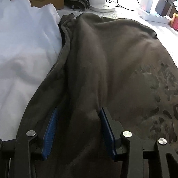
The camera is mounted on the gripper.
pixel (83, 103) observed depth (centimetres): 10.7
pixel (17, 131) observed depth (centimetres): 9.0
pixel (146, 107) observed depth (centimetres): 13.4
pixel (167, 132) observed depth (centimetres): 12.0
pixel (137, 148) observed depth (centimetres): 6.6
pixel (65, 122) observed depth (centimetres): 10.9
